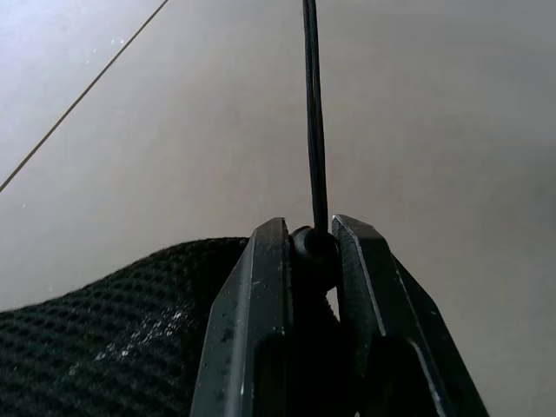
1. Pixel column 36, row 160 — depth? Measure in cm. Roughly is fine. Reply in plain English.
About 19 centimeters from the camera.
2. For this image, determine the depth of pixel column 36, row 367. Measure in cm. Roughly is fine. Reply in plain English.
Roughly 9 centimeters.
3. Please determine how far apart pixel column 152, row 360 and pixel column 104, row 169 are. Measure in cm. Roughly is fine. Reply in plain English.
~13 centimeters
4. Camera distance of pixel column 152, row 360? Measure in cm. Roughly is fine. Reply in plain English.
Maybe 8 centimeters.
5. Given pixel column 70, row 155 and pixel column 64, row 366, return the one farther from the camera. Reply in plain English.
Pixel column 70, row 155, by depth.
